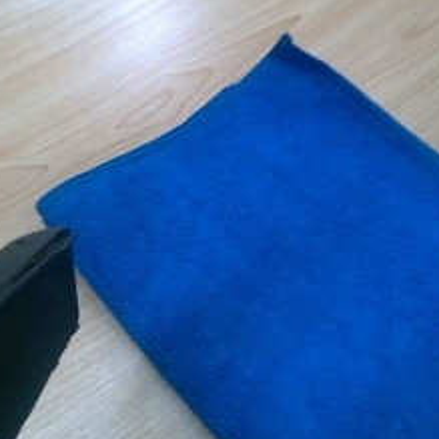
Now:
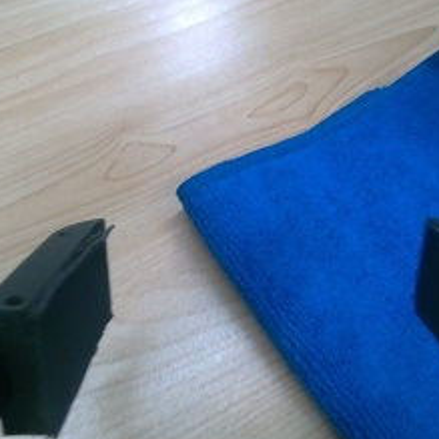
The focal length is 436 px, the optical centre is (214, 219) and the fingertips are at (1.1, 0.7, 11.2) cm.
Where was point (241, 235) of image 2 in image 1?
[89, 240]
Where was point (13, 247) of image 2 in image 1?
out of view
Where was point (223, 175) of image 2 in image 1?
[75, 188]
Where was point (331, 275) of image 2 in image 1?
[180, 263]
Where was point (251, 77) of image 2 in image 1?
[120, 89]
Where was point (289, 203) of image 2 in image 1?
[140, 204]
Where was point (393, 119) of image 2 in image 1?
[246, 111]
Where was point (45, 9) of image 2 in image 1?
out of view
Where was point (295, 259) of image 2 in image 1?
[144, 254]
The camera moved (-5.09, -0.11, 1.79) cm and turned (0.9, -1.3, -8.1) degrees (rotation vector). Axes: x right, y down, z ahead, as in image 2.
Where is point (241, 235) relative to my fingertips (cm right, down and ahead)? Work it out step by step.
In image 1: (89, 240)
Lens distortion: small
With the camera's turn undone = (89, 240) rotated by (-0.9, 1.3, 8.1) degrees = (97, 230)
Disparity in x = 97 - 241 = -144 px
Pixels from centre = 97 - 214 = -117 px
Depth = (focal length * move right - pixels from centre * move ahead) / disparity = (436 * (-5.09) - (-117) * 1.79) / (-144) = (-2219.24 - (-209.43)) / (-144) = -2009.81 / (-144) = 14.0 cm
Right of the camera = (x - centre x) * depth / focal length = (241 - 214) * 14.0 / 436 = 0.9 cm
Down from the camera = (y - centre y) * depth / focal length = (235 - 219) * 14.0 / 436 = 0.5 cm
Offset = (right, down, depth) - fingertips = (0.9, 0.5, 14.0) - (1.1, 0.7, 11.2) = (-0.2, -0.2, 2.8) cm
Between the fingers? no
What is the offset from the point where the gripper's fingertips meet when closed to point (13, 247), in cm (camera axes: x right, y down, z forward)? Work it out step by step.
In image 1: out of view, so can't triangulate
Estimated depth ≈ 15.0 cm
Right of the camera = (x - centre x) * depth / focal length = (13 - 214) * 15.0 / 436 = -6.9 cm
Down from the camera = (y - centre y) * depth / focal length = (247 - 219) * 15.0 / 436 = 1.0 cm
Offset = (right, down, depth) - fingertips = (-6.9, 1.0, 15.0) - (1.1, 0.7, 11.2) = (-8.0, 0.3, 3.8) cm
Between the fingers? no
